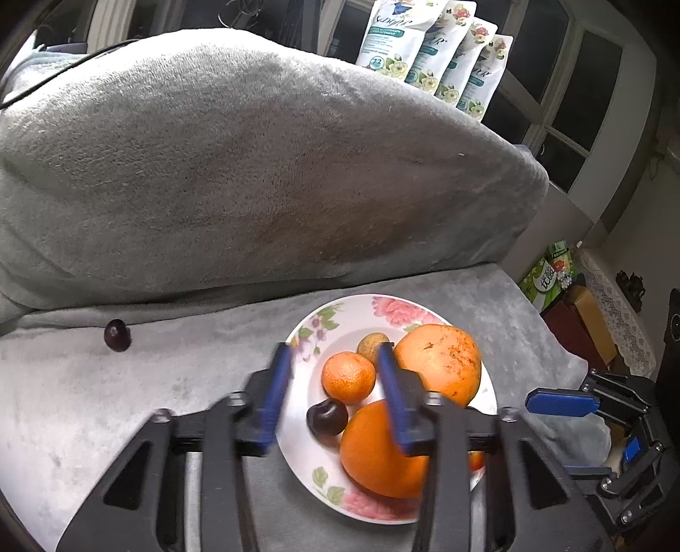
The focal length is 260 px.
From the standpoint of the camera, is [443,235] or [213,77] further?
[443,235]

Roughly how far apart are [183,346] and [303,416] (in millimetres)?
105

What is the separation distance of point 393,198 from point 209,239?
139 millimetres

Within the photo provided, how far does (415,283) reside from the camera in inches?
11.74

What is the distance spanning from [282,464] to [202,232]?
15.5cm

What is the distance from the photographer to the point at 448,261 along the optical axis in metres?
0.321

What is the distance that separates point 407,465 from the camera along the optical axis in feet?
0.325

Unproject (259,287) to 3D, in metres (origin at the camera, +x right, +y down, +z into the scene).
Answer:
(-0.063, 0.004, 0.214)

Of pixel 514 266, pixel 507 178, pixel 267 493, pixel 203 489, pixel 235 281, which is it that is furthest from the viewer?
pixel 514 266

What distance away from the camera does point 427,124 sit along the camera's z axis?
0.522ft

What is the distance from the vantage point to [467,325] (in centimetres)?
27.3

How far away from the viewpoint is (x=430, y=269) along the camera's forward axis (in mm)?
317

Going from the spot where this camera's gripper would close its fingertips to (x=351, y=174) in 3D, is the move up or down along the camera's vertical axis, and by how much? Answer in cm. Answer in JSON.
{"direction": "up", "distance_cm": 10.5}

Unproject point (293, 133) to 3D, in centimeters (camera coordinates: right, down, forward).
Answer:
(-2.2, -8.0, 12.3)

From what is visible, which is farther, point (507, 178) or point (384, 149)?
point (507, 178)

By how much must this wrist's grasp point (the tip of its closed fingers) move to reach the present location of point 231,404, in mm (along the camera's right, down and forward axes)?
(-34, 6, -55)

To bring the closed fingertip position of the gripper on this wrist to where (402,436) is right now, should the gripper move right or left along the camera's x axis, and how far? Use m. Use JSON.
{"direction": "right", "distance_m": 0.021}

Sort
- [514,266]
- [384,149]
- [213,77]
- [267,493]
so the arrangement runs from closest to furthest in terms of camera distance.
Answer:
[213,77] < [267,493] < [384,149] < [514,266]

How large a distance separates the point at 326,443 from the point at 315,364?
0.057 meters

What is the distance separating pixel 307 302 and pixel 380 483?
0.163 meters

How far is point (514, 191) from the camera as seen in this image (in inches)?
10.75

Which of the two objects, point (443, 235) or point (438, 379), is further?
point (443, 235)

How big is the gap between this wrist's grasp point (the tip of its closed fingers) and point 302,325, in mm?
54

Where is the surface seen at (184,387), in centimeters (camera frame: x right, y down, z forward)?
(-10.6, 7.4, 15.1)

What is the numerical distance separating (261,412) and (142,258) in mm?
131

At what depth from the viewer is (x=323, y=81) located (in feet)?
0.374

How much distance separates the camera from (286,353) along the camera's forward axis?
11.2 centimetres
